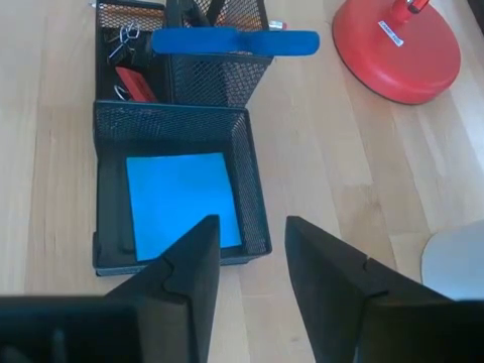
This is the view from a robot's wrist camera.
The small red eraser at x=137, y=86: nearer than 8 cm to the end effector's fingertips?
no

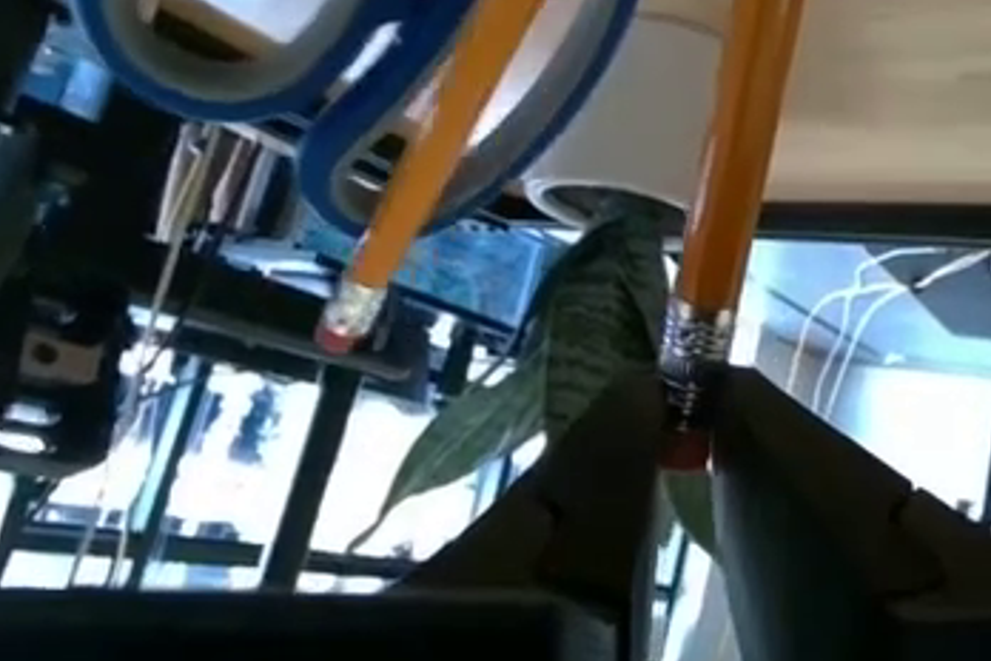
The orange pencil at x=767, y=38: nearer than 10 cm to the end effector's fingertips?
yes

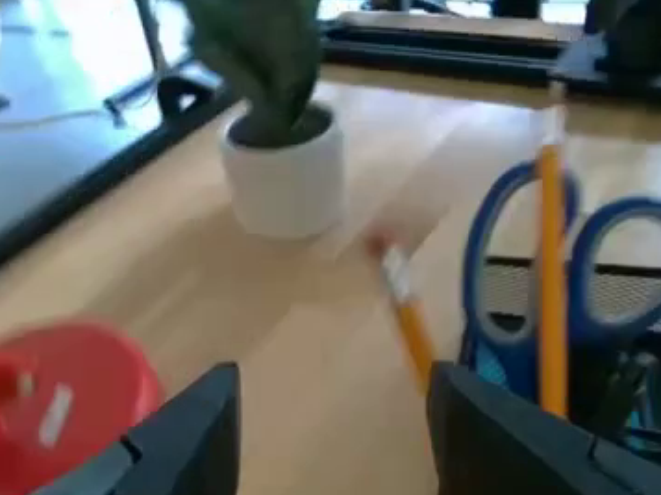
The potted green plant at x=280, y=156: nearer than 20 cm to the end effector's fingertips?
no

